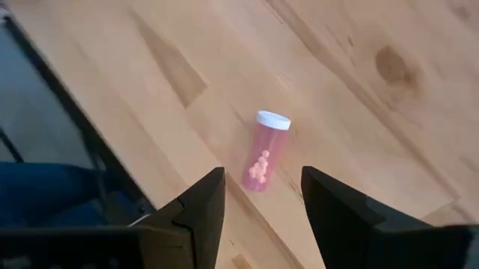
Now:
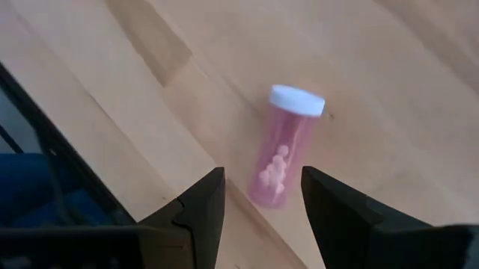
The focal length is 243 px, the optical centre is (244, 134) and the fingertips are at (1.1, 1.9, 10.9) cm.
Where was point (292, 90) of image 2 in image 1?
[271, 114]
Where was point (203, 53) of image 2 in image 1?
[214, 86]
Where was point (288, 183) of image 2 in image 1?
[268, 176]
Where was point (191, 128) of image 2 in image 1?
[203, 137]
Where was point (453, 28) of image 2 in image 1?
[366, 84]
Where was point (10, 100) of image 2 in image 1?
[60, 108]
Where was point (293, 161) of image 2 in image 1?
[271, 160]
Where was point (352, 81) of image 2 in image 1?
[309, 109]
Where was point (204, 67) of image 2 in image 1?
[214, 96]
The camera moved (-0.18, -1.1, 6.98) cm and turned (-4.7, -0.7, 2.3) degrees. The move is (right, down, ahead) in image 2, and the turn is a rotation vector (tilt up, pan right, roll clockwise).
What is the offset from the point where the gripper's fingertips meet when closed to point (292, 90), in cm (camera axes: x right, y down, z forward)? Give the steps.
In image 1: (271, 114)
Lens distortion: small
Corrected for the turn = (271, 114) rotated by (4.7, 0.7, -2.3) degrees = (273, 93)
Disparity in x = 273 - 292 = -19 px
Pixels from centre = 273 - 244 = 29 px
Depth = (focal length * move right - pixels from centre * move ahead) / disparity = (243 * (-0.18) - 29 * 6.98) / (-19) = (-43.74 - 202.42) / (-19) = -246.16 / (-19) = 13.0 cm
Right of the camera = (x - centre x) * depth / focal length = (292 - 244) * 13.0 / 243 = 2.6 cm
Down from the camera = (y - centre y) * depth / focal length = (90 - 134) * 13.0 / 243 = -2.4 cm
Offset = (right, down, depth) - fingertips = (2.6, -2.4, 13.0) - (1.1, 1.9, 10.9) = (1.5, -4.3, 2.1) cm
Between the fingers? no
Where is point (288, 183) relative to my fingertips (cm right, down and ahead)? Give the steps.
In image 1: (268, 176)
Lens distortion: small
Corrected for the turn = (268, 176) rotated by (4.7, 0.7, -2.3) degrees = (272, 155)
Disparity in y = 155 - 183 = -28 px
Pixels from centre = 155 - 134 = 21 px
Depth = (focal length * move down - pixels from centre * move ahead) / disparity = (243 * (-1.1) - 21 * 6.98) / (-28) = (-267.3 - 146.58) / (-28) = -413.88 / (-28) = 14.8 cm
Right of the camera = (x - centre x) * depth / focal length = (288 - 244) * 14.8 / 243 = 2.7 cm
Down from the camera = (y - centre y) * depth / focal length = (183 - 134) * 14.8 / 243 = 3.0 cm
Offset = (right, down, depth) - fingertips = (2.7, 3.0, 14.8) - (1.1, 1.9, 10.9) = (1.6, 1.1, 3.9) cm
Between the fingers? no
